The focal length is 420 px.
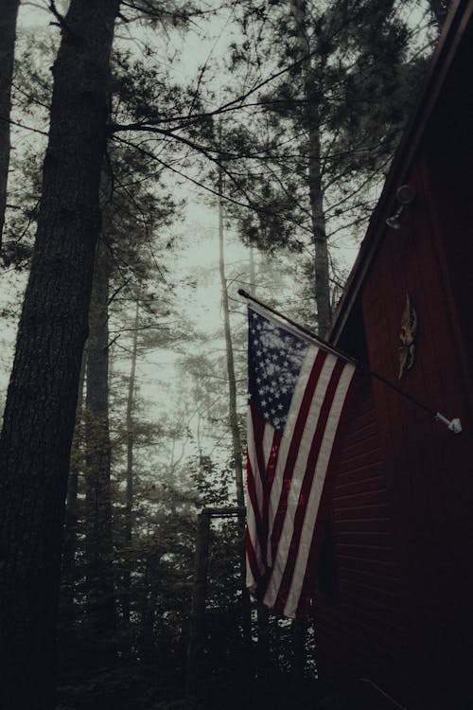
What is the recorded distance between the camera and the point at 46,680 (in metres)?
3.12

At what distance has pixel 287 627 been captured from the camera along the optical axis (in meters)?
7.75

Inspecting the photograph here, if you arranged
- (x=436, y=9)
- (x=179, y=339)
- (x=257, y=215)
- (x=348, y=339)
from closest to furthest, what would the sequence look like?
(x=348, y=339), (x=257, y=215), (x=436, y=9), (x=179, y=339)

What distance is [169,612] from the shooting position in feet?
25.5

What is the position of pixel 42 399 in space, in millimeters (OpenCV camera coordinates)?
(-1689, 382, 3674)

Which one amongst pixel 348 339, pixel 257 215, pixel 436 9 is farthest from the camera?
pixel 436 9

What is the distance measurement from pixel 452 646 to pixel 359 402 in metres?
2.94

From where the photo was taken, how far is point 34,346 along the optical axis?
3836 millimetres

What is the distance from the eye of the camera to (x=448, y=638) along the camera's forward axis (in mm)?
2916

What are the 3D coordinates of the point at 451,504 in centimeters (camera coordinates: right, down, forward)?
(149, 103, 293)

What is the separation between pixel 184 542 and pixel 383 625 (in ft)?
23.0

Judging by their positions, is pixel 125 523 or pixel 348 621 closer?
pixel 348 621

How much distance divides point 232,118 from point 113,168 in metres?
3.75

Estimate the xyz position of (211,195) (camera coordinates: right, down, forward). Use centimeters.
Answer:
(-39, -249, 660)

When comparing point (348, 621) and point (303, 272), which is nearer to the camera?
point (348, 621)

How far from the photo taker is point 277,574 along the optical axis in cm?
296

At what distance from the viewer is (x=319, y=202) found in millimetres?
10297

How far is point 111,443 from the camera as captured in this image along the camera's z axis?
9633 mm

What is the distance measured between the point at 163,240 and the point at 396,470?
6.09 m

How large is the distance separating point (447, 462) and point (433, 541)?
642 millimetres

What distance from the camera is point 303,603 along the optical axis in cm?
279

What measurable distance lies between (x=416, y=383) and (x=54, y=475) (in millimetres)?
3049

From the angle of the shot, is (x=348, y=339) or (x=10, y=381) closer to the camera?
(x=10, y=381)
